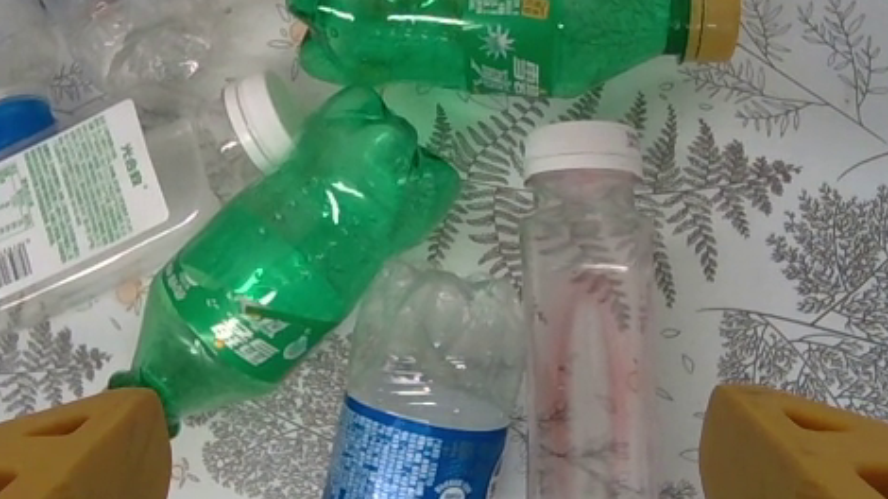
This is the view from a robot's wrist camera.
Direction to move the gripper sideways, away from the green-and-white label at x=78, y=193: right.
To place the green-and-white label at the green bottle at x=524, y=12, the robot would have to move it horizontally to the right in the image.
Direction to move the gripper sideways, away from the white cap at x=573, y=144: left.
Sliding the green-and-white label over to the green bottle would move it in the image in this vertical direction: up.
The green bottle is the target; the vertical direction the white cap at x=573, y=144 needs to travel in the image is up.
